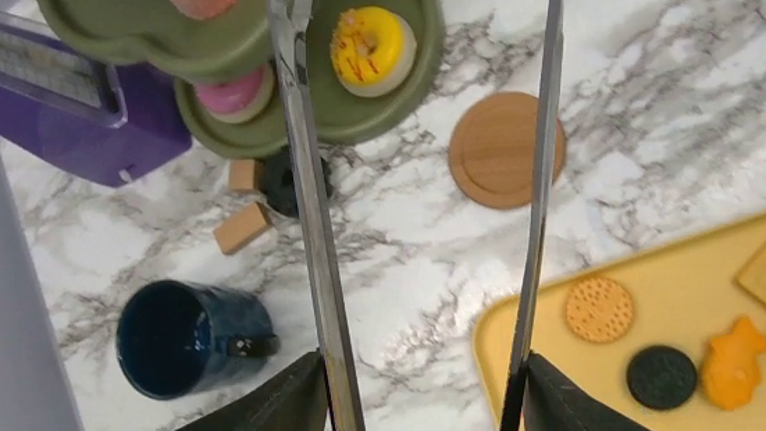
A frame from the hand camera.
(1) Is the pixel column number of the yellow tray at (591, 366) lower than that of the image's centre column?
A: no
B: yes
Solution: A
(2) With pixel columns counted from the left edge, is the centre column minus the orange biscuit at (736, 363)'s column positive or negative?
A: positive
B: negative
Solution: B
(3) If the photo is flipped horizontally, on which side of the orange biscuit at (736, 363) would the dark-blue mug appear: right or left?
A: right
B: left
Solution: A
